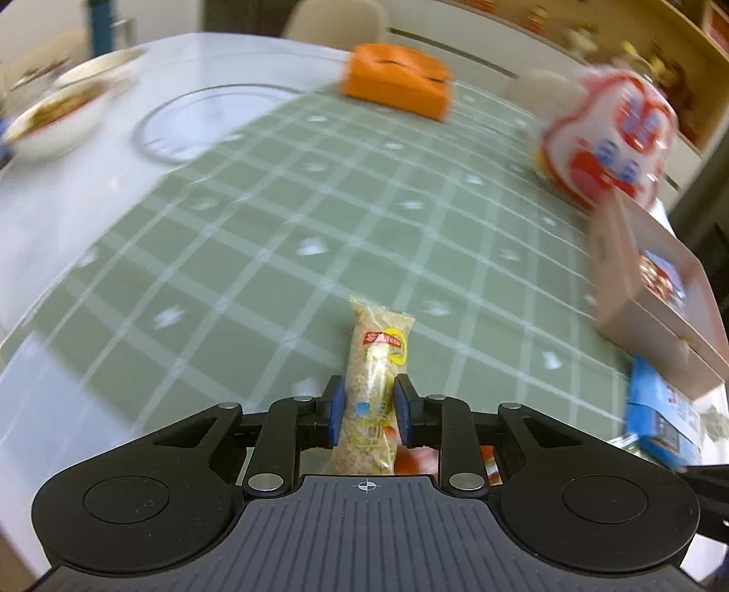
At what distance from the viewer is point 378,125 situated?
0.39m

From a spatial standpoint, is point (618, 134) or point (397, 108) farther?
point (397, 108)

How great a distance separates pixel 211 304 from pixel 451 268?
179mm

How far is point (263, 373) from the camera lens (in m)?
0.18

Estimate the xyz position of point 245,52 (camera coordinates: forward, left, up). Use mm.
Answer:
(526, 244, 508)

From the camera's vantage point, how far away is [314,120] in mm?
362

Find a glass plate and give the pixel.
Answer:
[205,121]

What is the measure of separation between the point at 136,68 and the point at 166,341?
511 mm

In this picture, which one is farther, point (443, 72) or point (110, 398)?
point (443, 72)

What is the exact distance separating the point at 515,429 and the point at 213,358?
0.17 m

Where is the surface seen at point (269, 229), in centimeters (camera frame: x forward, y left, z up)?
(24.7, 7.2, 5.4)

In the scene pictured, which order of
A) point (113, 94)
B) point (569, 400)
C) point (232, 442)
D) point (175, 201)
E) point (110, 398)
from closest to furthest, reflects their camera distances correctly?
point (232, 442) < point (110, 398) < point (569, 400) < point (175, 201) < point (113, 94)

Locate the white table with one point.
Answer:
[69, 219]

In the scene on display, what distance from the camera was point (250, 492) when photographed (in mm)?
57

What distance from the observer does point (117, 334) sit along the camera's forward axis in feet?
0.57

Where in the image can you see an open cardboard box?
(656, 292)

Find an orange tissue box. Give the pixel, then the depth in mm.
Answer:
(397, 80), 391 mm

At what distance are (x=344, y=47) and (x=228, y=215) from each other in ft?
3.80

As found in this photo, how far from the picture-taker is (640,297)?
0.22 meters

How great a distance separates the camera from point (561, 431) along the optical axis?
0.07m

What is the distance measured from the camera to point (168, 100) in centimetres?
36.0
